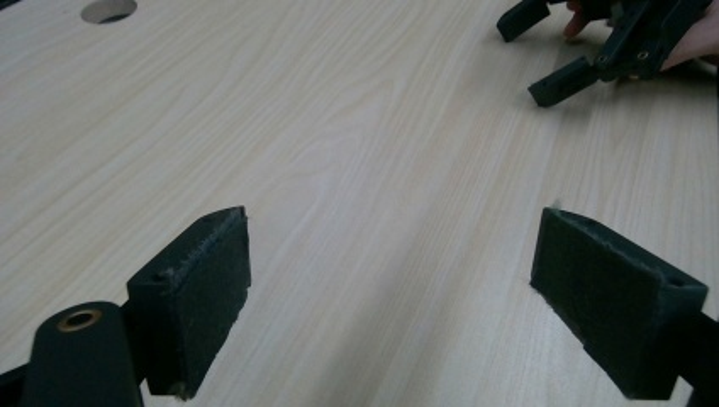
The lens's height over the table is 19.1 cm.
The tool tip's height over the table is 9.3 cm.
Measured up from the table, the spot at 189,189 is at 0.0 cm.
